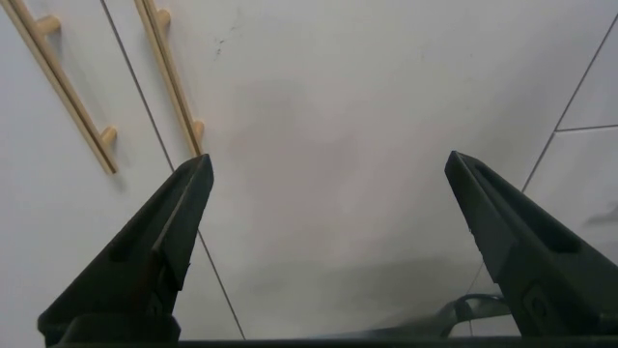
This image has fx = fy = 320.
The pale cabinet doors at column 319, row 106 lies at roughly 0.26m from the camera.
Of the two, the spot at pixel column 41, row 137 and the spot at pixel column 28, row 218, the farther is the spot at pixel column 28, row 218.
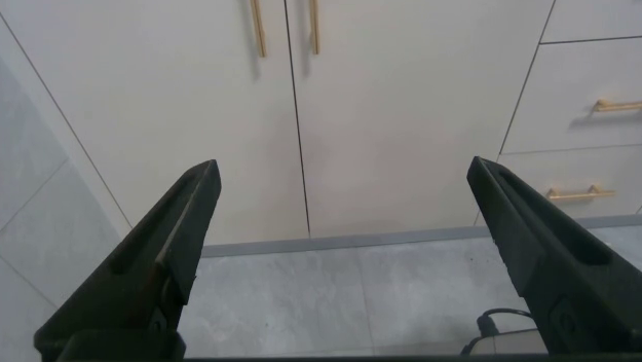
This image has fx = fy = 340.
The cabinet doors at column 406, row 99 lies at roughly 0.60m from the camera.
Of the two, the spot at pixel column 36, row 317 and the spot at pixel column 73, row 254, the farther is the spot at pixel column 73, row 254.
